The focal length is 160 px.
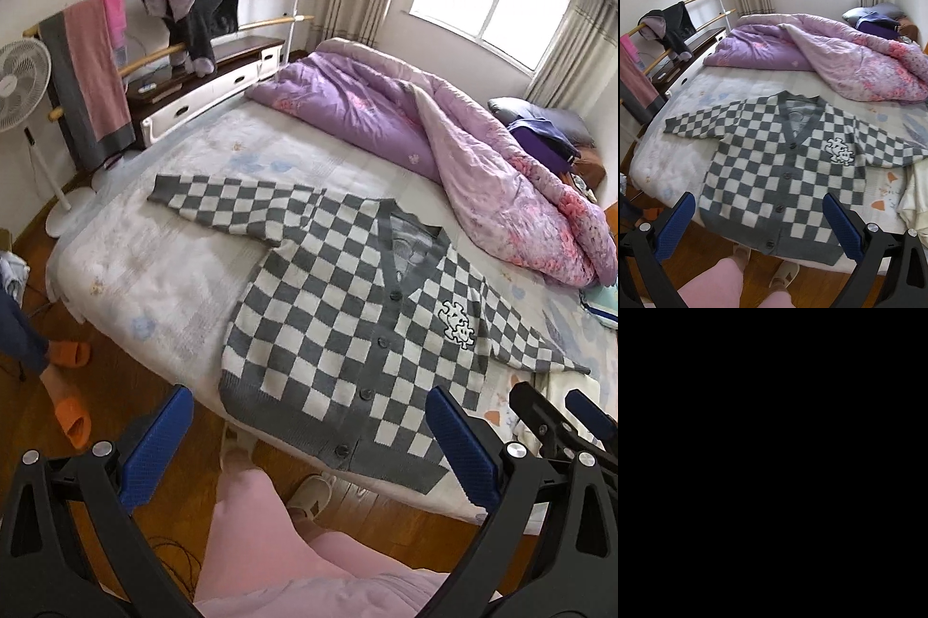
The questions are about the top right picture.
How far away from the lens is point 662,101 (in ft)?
4.240

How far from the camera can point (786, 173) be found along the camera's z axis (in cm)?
53.8

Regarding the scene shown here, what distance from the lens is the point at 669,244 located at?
70mm

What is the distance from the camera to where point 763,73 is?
2.836 feet

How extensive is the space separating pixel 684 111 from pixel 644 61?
3.841 feet

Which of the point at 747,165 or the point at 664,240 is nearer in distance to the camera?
the point at 664,240

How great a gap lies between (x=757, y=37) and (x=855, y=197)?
1.161 m

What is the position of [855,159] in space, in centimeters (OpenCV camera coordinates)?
(29.6, 2.0, 53.9)

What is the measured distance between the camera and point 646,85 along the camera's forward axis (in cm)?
105.1

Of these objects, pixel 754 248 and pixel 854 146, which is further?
pixel 854 146

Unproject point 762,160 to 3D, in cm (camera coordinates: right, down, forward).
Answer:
(-4.3, 2.5, 58.3)

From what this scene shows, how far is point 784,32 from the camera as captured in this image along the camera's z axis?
2.854 feet

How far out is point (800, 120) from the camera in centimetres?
65.2

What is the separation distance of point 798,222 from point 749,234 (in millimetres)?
153

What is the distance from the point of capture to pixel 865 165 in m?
0.505

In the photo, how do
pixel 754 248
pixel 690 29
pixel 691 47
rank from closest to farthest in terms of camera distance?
pixel 754 248, pixel 690 29, pixel 691 47

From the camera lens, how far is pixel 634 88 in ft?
3.128

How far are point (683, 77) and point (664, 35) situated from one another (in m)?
0.571

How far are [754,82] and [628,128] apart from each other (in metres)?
1.557

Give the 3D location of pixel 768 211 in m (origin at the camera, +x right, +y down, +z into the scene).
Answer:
(-0.014, 0.177, 0.480)

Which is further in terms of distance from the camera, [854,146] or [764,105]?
[764,105]

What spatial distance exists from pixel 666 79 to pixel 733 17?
210.0 centimetres

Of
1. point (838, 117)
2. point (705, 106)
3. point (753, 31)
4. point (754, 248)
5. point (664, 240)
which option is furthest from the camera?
point (753, 31)
